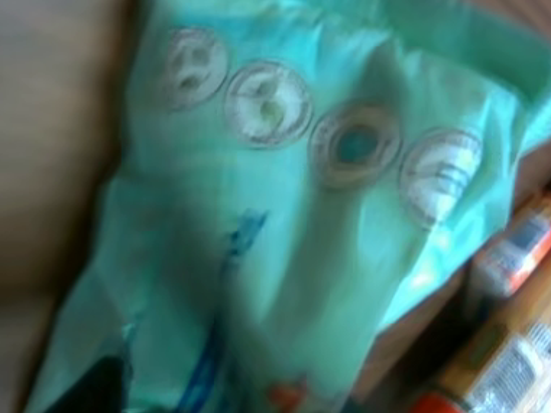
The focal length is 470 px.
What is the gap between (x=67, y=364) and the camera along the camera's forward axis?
103 mm

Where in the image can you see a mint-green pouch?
[314, 201]

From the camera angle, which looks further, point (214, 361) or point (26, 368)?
point (26, 368)

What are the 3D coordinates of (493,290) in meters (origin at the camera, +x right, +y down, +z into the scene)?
(0.118, 0.046, 0.274)

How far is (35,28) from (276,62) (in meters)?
0.051

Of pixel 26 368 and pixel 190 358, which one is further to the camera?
pixel 26 368

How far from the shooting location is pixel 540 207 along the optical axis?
0.291 meters

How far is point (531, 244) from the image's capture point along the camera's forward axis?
275 millimetres

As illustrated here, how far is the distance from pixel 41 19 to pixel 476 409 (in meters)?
0.246

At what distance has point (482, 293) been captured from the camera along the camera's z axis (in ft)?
0.916

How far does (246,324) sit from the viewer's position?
0.084 metres

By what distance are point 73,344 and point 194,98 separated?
0.062m

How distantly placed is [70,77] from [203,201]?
0.038 meters

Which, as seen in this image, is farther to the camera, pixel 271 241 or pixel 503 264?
pixel 503 264

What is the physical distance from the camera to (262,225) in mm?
96

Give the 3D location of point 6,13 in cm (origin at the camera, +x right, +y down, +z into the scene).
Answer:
(-4.9, -3.6, 8.0)

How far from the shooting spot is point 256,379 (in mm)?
78

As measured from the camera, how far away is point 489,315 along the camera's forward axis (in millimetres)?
275
